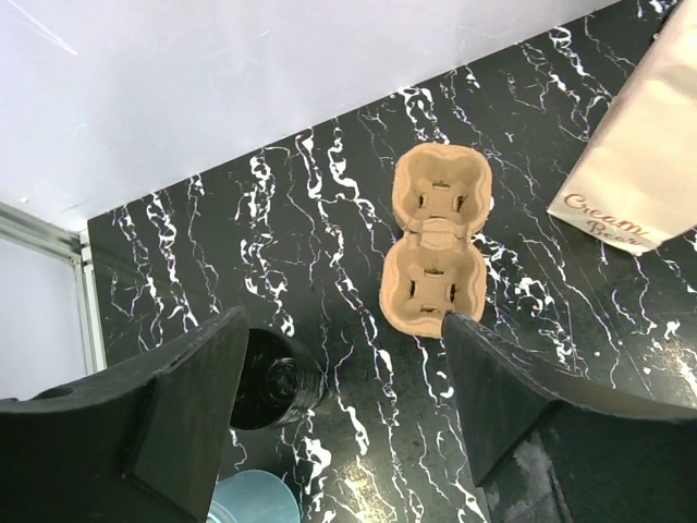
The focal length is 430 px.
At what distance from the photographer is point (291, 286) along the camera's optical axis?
53.7 centimetres

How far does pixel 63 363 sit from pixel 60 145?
0.931ft

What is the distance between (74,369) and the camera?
0.574 meters

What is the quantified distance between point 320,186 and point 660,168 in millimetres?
373

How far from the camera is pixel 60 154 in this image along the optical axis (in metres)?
0.497

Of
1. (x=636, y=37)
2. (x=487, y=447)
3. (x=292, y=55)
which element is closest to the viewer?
(x=487, y=447)

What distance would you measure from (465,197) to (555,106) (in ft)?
0.646

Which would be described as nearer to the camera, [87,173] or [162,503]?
[162,503]

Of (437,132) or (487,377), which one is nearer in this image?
(487,377)

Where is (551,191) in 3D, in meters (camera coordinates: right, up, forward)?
(0.246, 0.091, 0.515)

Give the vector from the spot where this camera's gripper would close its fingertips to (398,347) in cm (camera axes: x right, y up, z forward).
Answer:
(5.7, -7.5, 34.3)

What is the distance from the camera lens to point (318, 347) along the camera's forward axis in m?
0.508

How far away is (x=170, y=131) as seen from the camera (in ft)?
1.719

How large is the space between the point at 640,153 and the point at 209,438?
388 millimetres

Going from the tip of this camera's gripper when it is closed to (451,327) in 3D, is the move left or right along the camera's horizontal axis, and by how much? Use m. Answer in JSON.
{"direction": "right", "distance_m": 0.036}

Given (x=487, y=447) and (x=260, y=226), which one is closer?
(x=487, y=447)

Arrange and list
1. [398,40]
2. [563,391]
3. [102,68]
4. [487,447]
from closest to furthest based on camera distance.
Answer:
1. [563,391]
2. [487,447]
3. [102,68]
4. [398,40]

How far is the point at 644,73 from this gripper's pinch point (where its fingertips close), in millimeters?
301

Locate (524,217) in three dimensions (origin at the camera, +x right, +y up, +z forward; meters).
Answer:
(0.211, 0.058, 0.511)

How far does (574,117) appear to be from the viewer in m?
0.538

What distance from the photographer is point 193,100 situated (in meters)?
0.493

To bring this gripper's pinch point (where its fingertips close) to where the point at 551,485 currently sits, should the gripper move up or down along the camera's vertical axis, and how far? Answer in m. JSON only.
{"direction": "down", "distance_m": 0.019}

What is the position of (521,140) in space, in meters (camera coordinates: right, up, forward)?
(0.219, 0.161, 0.541)

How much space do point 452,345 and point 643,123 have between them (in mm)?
296

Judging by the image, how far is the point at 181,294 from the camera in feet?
1.839

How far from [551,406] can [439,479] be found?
426 mm

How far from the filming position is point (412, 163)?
486mm
